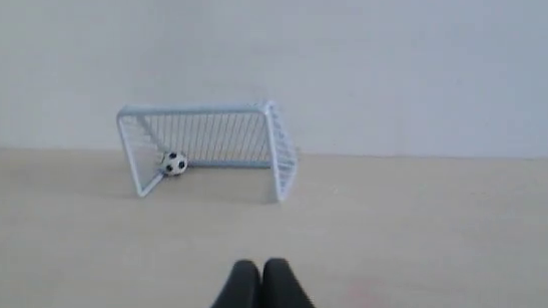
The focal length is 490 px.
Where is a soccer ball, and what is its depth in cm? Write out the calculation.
Position in the image: (173, 164)
Opposite edges: (159, 164), (186, 164)
Size in the image = 186 - 159 = 27 px
True size ≈ 3.8 cm
Depth = focal length * true size / size in the image = 490 * 3.8 / 27 = 69.0 cm
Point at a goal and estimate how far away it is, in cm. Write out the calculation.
Position in the image: (220, 135)
Opposite edges: (126, 155), (294, 150)
Size in the image = sqrt((294 - 126)^2 + (155 - 150)^2) = 168 px
True size ≈ 22.0 cm
Depth = focal length * true size / size in the image = 490 * 22.0 / 168 = 64.2 cm
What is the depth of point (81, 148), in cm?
82.9
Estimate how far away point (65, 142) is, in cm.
83.2
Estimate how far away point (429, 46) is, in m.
0.58
